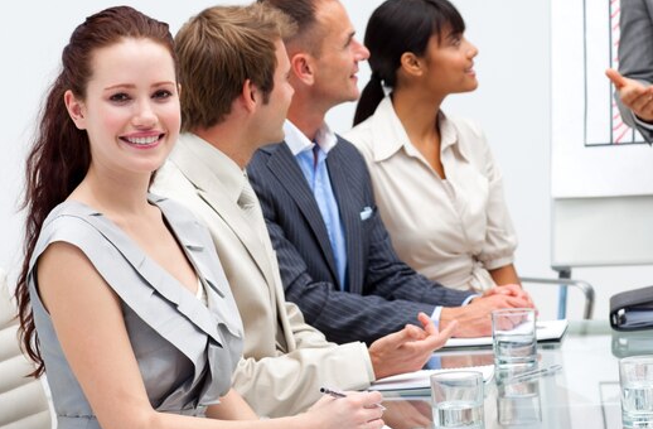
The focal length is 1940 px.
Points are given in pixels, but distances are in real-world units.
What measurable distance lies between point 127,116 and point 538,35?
16.6ft

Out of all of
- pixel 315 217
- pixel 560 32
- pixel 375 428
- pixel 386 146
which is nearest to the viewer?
pixel 375 428

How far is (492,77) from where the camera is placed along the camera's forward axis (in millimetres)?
7693

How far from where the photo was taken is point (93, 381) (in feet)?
8.24

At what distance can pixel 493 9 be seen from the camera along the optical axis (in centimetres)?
763

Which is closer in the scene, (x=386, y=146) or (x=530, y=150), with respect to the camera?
(x=386, y=146)

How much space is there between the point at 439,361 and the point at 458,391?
0.96m

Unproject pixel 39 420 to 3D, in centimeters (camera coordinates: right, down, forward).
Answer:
(-51, 37, 345)

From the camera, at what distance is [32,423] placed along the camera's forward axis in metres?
3.42

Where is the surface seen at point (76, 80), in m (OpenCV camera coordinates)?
(-0.36, -0.19, 2.75)

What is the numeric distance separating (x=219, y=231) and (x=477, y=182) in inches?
83.6

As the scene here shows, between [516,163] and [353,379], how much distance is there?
4.55 metres

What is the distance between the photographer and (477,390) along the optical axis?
2.62 m

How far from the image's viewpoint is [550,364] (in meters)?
3.46

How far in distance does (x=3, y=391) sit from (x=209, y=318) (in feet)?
2.45

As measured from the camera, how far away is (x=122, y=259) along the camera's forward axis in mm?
2663

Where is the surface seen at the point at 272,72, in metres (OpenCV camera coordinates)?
(-0.10, -0.26, 3.61)

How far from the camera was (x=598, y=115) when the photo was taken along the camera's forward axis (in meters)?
6.19

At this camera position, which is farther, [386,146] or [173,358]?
[386,146]

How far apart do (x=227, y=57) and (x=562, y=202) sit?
9.35ft

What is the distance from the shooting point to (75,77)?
2.76 meters

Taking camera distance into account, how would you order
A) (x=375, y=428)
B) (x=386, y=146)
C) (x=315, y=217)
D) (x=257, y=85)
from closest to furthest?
(x=375, y=428) < (x=257, y=85) < (x=315, y=217) < (x=386, y=146)
